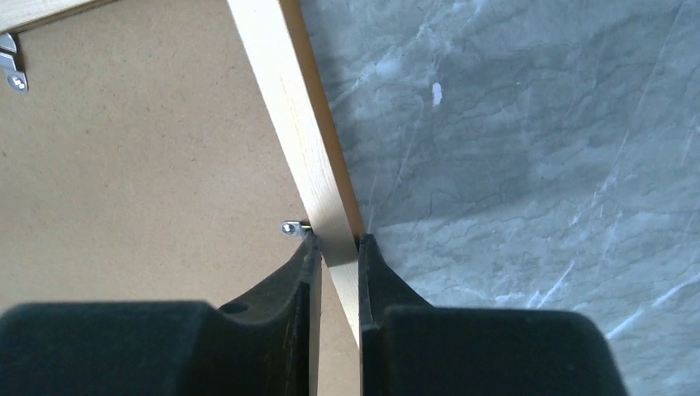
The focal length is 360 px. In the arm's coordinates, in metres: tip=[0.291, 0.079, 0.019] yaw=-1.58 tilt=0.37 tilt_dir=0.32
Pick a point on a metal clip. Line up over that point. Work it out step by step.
Metal clip: pixel (18, 84)
Where the gripper would land: (342, 241)
Offset right in the picture ≈ -0.124 m
Offset up in the picture ≈ 0.060 m
Picture right, in the arm's axes = (cos(yaw), sin(yaw)) = (cos(-1.58), sin(-1.58)) = (-0.009, -1.000)
Picture up, in the arm's axes = (-sin(yaw), cos(yaw)) = (1.000, -0.009)
Move = offset right * picture right + offset up * picture up = -0.124 * (-0.009, -1.000) + 0.060 * (1.000, -0.009) = (0.061, 0.123) m
New position = tip + move = (0.291, 0.079) + (0.061, 0.123) = (0.352, 0.202) m
Length of the move = sqrt(0.061^2 + 0.123^2) = 0.137 m
Lined up to begin with (within 0.02 m)? 0.137 >= 0.02, so no
